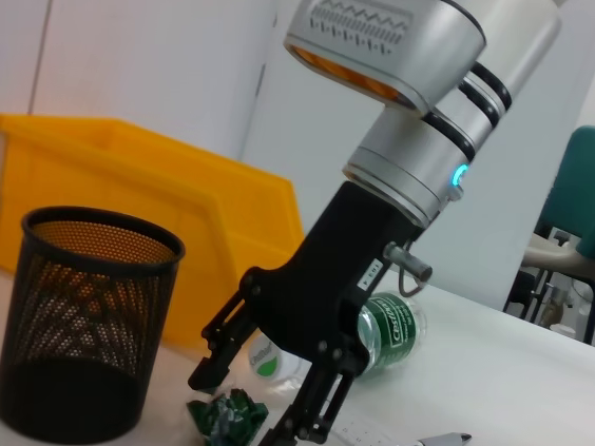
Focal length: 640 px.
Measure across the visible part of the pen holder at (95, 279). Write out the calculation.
Actual size ≈ 12.9 cm
Edges: (70, 442), (107, 211)
Size in the image = sqrt((107 - 70)^2 + (442 - 211)^2) = 234 px
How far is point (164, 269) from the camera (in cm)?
33.0
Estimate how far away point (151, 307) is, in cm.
33.8
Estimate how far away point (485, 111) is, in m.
0.332
